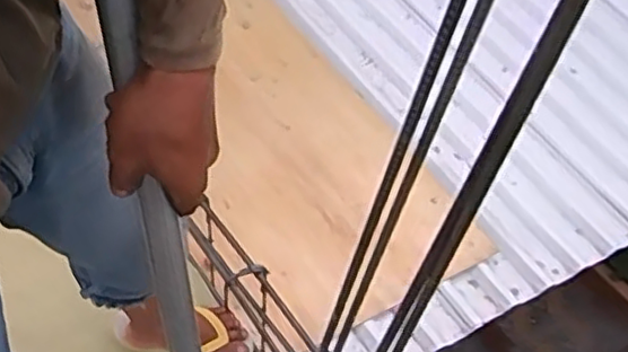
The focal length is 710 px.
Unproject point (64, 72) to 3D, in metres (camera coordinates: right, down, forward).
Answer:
(-0.194, -0.082, 0.542)

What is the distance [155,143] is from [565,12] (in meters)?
0.29

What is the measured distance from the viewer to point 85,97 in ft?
1.90

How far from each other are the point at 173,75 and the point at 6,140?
0.15 metres

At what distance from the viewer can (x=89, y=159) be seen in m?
0.62

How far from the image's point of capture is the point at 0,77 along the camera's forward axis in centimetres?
43.9

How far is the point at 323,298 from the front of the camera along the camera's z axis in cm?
285.0

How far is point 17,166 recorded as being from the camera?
50.2 cm

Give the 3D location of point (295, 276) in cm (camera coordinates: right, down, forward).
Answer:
(-8.0, 40.4, 287.0)

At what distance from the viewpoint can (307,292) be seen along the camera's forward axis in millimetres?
2845

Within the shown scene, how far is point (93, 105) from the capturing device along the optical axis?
0.59 meters

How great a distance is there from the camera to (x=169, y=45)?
0.40m

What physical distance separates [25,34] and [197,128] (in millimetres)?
136

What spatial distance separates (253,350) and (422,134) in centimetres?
65.8

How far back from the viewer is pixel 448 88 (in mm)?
715

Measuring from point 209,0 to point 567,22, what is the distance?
0.27 meters

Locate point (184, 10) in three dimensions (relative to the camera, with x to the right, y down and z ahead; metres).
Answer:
(-0.072, -0.091, 0.395)

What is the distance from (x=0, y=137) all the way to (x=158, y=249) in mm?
147
